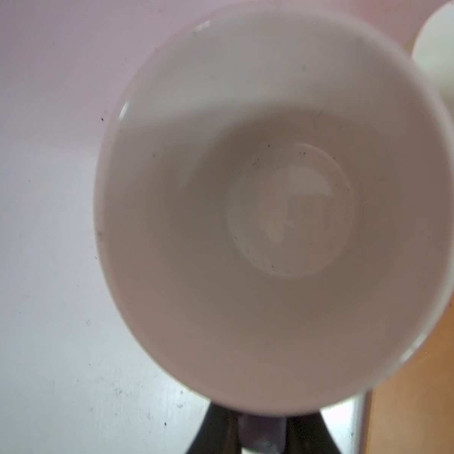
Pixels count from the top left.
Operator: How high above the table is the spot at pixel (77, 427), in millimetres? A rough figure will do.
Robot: 0
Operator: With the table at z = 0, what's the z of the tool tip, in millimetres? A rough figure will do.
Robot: 134
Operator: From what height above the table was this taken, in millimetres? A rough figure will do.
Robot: 229
